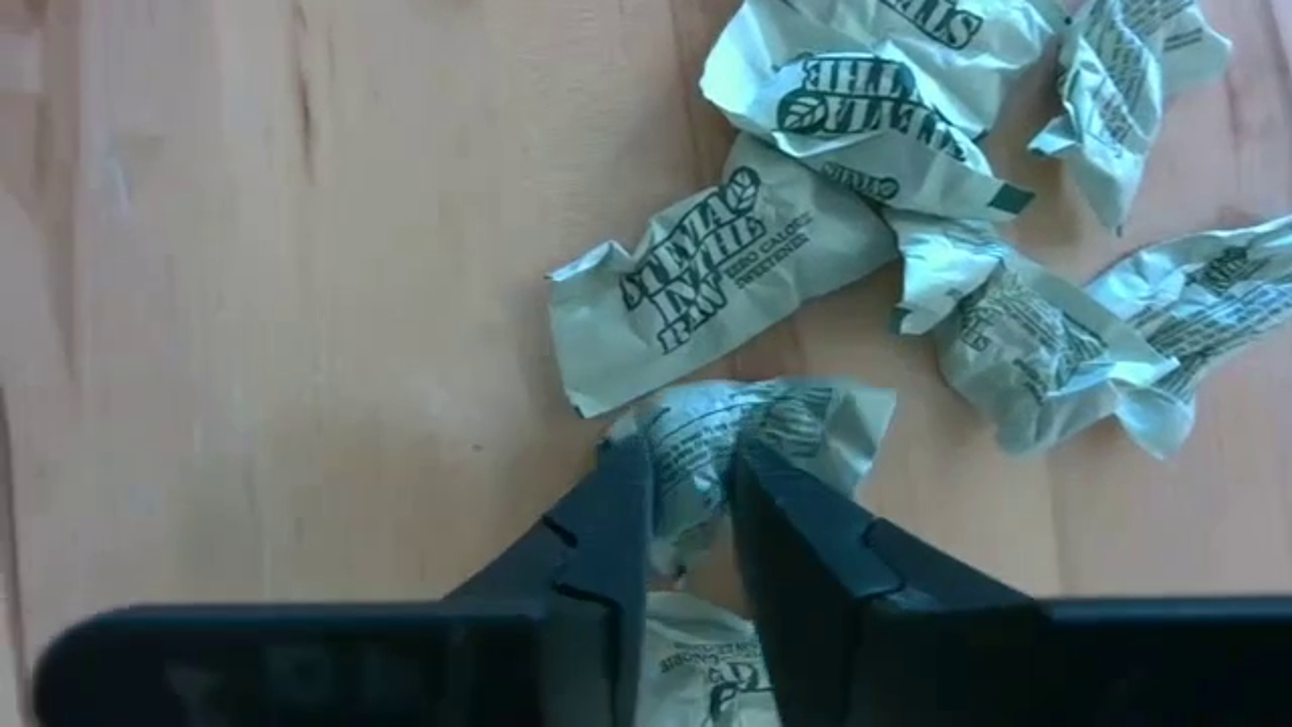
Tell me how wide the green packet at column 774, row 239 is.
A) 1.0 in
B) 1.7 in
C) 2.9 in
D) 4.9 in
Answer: A) 1.0 in
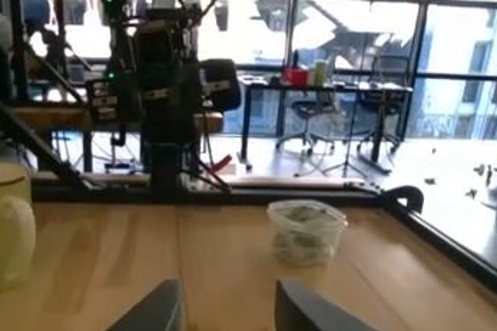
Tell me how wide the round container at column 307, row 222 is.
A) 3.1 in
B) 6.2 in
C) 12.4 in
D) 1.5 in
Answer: A) 3.1 in
